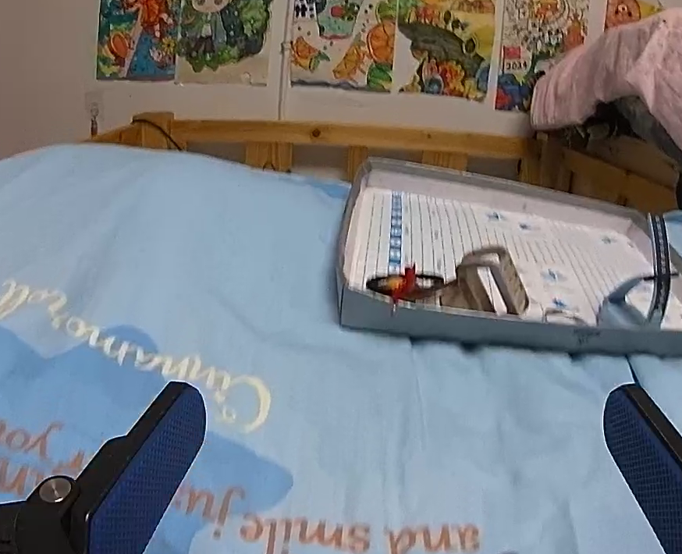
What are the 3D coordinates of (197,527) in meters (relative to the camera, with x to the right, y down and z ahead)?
(-0.068, 0.112, 0.190)

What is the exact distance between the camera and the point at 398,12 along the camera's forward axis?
108.2 centimetres

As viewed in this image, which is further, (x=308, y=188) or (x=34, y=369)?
(x=308, y=188)

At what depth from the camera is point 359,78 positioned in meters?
1.155

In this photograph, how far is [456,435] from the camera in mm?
266

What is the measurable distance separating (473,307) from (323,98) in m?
0.974

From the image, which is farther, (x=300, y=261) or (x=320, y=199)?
(x=320, y=199)

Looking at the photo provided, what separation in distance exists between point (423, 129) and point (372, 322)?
0.966m

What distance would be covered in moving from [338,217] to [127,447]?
38.1cm

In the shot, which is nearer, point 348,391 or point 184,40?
point 348,391

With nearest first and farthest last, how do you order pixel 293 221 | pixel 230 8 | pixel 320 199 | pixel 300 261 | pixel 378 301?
1. pixel 378 301
2. pixel 300 261
3. pixel 293 221
4. pixel 320 199
5. pixel 230 8

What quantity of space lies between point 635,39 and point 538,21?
510 millimetres

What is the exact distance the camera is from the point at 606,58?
29.42 inches

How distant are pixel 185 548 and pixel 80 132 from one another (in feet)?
4.384

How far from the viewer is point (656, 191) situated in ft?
2.434

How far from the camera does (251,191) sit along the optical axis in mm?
444

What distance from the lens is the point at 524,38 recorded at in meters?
1.100

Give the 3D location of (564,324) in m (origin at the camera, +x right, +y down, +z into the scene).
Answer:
(0.159, 0.035, 0.317)

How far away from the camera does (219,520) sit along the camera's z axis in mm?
199

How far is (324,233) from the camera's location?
1.399 feet

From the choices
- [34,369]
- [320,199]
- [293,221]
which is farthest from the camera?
[320,199]

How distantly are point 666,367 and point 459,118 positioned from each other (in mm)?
1019

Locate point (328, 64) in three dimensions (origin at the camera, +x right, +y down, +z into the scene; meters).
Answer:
(-0.044, -0.536, 1.139)
